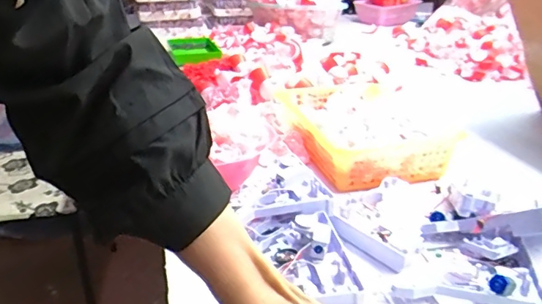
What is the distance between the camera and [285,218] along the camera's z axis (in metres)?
0.617

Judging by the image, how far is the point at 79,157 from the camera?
1.135 feet

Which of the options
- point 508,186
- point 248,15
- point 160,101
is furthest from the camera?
point 248,15

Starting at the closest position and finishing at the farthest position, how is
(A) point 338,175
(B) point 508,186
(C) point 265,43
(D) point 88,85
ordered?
(D) point 88,85
(A) point 338,175
(B) point 508,186
(C) point 265,43

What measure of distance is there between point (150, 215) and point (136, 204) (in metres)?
0.012

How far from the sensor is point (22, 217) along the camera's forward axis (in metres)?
1.265

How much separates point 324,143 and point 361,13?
1.955 m

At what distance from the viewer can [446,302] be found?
19.73 inches

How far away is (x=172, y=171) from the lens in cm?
34.7

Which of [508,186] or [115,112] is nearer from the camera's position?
[115,112]

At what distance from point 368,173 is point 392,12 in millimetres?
1844

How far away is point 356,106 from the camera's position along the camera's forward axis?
2.937 ft

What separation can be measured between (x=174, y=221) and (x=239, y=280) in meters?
0.064

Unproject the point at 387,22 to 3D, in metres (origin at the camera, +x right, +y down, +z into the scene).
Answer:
(0.573, -0.641, 2.365)

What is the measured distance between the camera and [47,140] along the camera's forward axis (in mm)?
349

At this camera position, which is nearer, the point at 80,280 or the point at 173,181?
the point at 173,181

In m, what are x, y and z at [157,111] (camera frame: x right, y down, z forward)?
(-0.083, -0.030, 0.353)

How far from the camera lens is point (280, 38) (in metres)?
1.657

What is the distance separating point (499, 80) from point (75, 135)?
131.5 cm

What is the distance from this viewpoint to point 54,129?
342 mm

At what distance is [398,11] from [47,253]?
187.4 cm

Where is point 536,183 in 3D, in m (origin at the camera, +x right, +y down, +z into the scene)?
(0.435, 0.051, 0.785)
